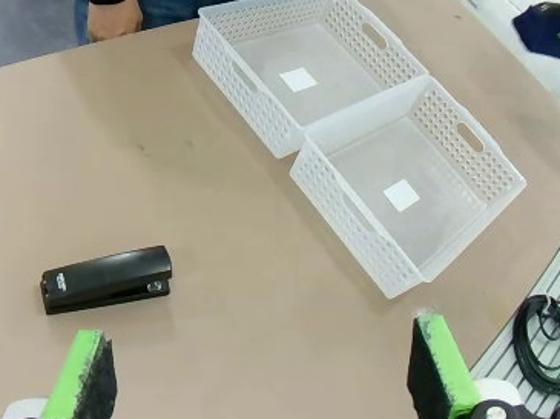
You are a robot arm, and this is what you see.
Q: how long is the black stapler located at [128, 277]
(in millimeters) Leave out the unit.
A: 114
